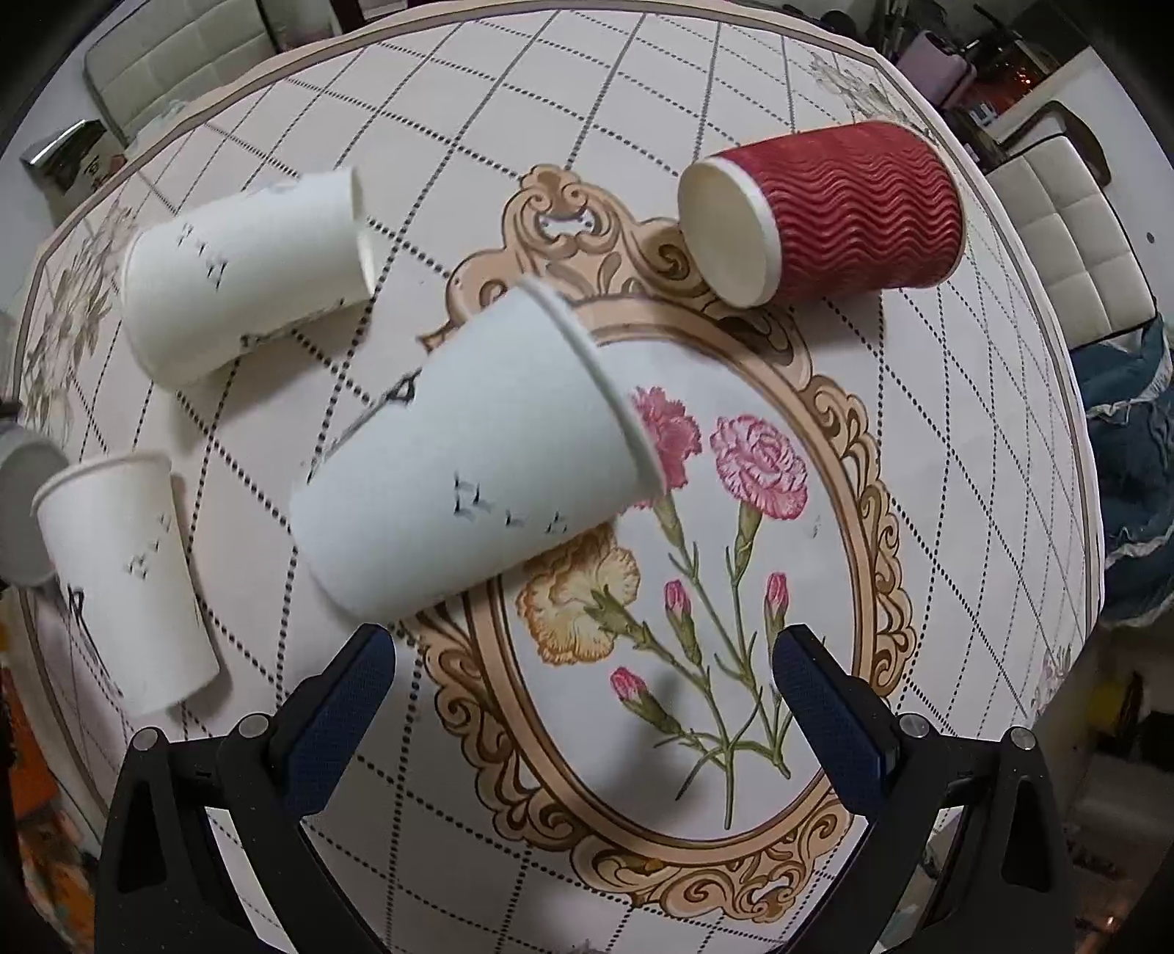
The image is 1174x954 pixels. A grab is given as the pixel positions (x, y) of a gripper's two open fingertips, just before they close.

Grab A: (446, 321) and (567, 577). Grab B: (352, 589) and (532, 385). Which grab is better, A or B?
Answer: A

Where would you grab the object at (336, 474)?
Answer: [[420, 330], [565, 589]]

